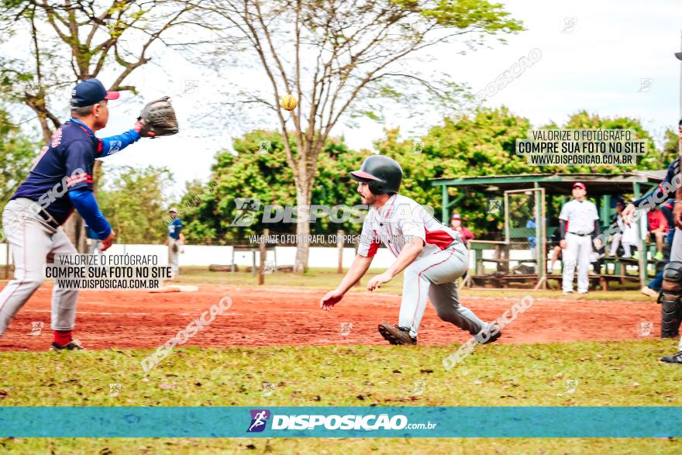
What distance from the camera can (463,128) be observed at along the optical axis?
29.0 meters

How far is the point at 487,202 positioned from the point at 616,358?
60.0ft

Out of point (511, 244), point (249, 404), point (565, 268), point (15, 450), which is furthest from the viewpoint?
point (511, 244)

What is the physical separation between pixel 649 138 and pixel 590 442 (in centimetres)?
2828

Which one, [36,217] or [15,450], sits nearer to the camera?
[15,450]

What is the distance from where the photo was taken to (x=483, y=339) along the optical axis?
754 centimetres

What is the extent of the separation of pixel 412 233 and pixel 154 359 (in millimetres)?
2425

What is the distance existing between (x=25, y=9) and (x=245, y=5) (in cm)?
672

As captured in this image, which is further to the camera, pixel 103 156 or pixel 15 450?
pixel 103 156

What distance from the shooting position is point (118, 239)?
108 feet

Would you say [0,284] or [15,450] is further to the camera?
[0,284]

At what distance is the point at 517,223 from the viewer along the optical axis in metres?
20.7

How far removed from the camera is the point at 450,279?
7141mm

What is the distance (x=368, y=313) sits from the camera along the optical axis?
455 inches

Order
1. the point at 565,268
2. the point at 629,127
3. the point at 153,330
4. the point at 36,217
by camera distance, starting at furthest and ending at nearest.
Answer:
the point at 629,127 → the point at 565,268 → the point at 153,330 → the point at 36,217

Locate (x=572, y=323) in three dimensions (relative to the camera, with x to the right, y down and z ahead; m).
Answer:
(3.09, 1.28, 10.14)

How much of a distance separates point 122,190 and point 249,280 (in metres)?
10.0

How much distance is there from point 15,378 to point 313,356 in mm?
2378

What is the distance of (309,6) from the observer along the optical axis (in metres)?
24.8

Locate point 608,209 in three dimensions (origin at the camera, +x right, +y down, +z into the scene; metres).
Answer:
(8.12, -0.54, 23.02)

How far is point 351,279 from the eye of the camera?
6.74m

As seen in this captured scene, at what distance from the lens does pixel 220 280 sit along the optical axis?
2253 cm

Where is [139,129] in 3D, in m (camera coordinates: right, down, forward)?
(-1.88, -0.91, 7.05)
